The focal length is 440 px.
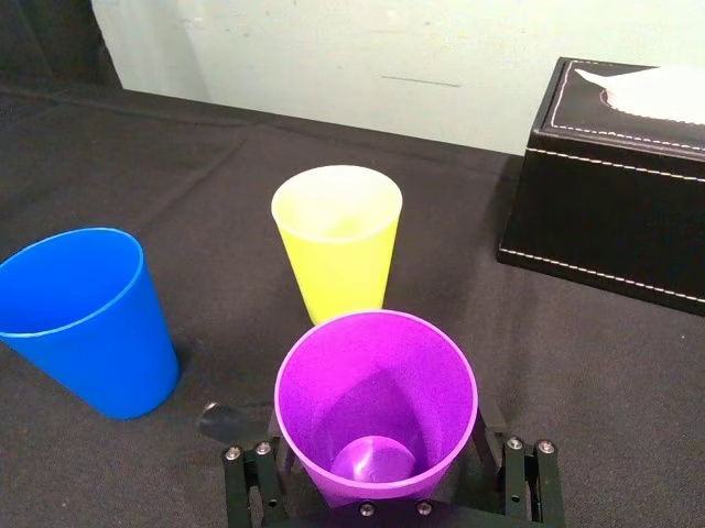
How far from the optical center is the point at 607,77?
0.878 ft

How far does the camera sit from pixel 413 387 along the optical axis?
0.174 m

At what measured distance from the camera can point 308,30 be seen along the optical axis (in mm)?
668

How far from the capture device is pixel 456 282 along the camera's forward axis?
0.284 m

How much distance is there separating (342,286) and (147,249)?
180 millimetres

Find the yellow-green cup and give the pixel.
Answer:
[337,237]

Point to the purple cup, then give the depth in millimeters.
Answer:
(373, 395), 181 millimeters

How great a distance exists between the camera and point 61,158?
418 millimetres

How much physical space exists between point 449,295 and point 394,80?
497 millimetres

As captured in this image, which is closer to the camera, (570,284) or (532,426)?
(532,426)

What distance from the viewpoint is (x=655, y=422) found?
0.211 meters

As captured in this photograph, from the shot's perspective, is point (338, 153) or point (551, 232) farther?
point (338, 153)

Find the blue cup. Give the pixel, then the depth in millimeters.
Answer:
(83,320), 160 millimeters

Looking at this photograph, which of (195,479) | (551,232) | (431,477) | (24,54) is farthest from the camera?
(24,54)

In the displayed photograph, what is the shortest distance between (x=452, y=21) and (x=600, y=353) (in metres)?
0.510

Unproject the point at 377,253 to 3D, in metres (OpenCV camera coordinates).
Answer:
(0.010, -0.008, 0.207)

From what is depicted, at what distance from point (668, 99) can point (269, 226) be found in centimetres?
26.7

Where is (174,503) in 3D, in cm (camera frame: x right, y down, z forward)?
(-8.0, 10.3, 19.0)

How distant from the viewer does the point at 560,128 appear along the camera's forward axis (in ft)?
0.755

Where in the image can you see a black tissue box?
(617, 187)

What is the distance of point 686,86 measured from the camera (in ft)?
0.806
